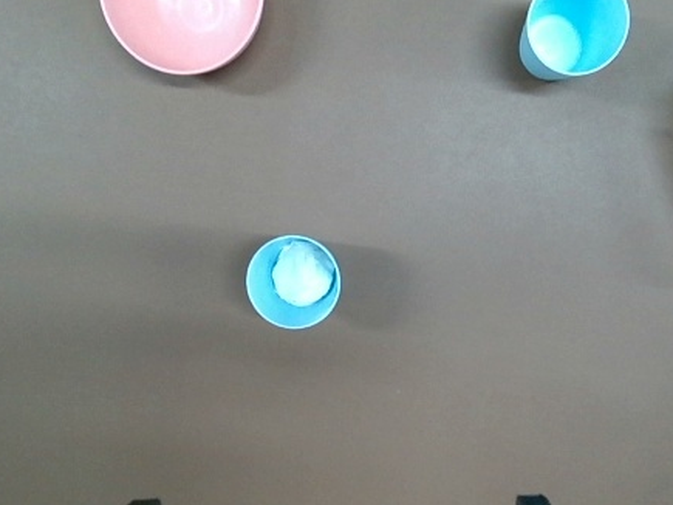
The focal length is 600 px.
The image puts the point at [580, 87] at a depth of 52.6 cm.
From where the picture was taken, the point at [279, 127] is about 55.9 cm away.
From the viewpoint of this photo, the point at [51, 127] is 58.1 cm away.
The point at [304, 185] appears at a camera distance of 56.3 cm.
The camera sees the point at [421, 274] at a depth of 56.0 cm.
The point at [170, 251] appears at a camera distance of 58.3 cm.
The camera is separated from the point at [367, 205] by 55.8 cm.
